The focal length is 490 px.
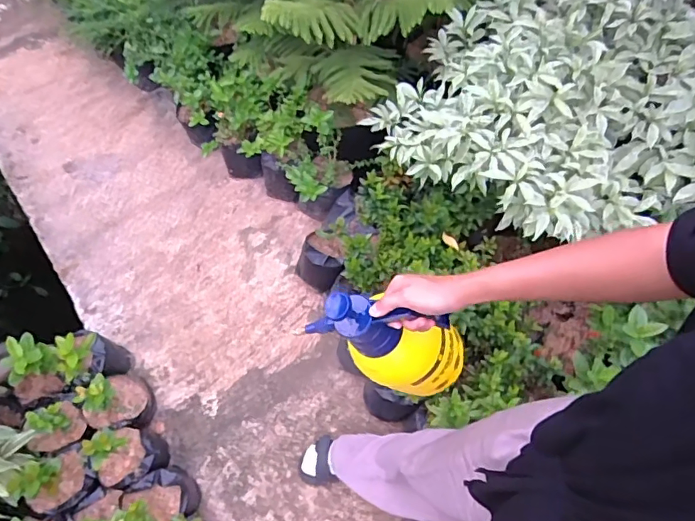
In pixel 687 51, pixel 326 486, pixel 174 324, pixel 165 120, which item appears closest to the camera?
pixel 687 51

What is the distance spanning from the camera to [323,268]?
1319 mm

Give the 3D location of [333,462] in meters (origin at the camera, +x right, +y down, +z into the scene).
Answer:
(-0.033, 0.459, 1.119)

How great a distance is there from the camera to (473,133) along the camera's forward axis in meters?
1.004

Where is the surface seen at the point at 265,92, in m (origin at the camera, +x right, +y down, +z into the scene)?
(-0.245, -0.501, 1.463)

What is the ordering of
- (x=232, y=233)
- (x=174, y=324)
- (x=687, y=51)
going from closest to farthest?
(x=687, y=51), (x=174, y=324), (x=232, y=233)

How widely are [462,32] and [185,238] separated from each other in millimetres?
973

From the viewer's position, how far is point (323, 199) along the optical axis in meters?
1.462

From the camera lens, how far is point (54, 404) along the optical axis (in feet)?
3.582

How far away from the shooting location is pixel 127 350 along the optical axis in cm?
128.4

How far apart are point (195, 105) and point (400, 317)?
126.5cm

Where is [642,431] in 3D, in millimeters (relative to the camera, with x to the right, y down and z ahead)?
(152, 88, 264)

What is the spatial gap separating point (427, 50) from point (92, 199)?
118.0 centimetres

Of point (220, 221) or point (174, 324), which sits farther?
point (220, 221)

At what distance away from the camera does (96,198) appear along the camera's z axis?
1.635 m

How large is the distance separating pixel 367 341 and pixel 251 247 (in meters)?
0.927

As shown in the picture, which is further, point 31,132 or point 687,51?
point 31,132

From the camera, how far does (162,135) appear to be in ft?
5.892

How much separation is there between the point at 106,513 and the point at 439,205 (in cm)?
107.1

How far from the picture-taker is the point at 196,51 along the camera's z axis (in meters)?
1.592

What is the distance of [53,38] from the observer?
2.236m

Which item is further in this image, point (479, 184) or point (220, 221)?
point (220, 221)

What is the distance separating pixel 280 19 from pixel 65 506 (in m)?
1.139
